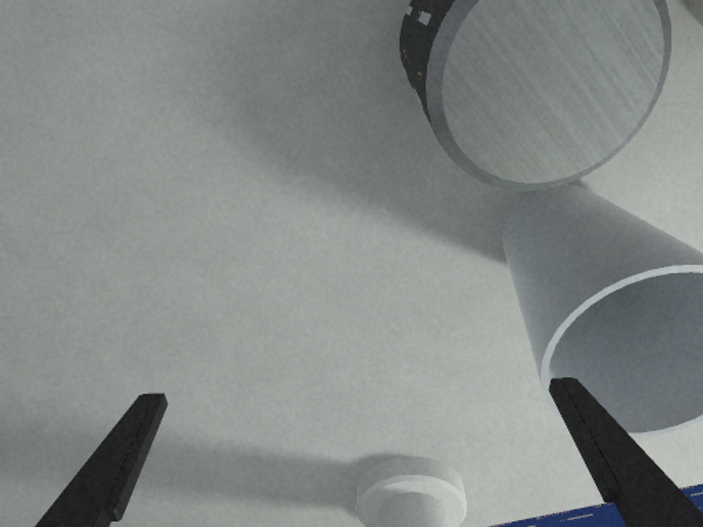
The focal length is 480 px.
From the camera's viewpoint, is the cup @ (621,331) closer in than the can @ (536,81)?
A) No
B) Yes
A)
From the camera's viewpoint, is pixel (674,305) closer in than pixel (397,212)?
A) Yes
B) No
A)
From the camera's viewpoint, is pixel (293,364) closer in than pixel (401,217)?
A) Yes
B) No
B)
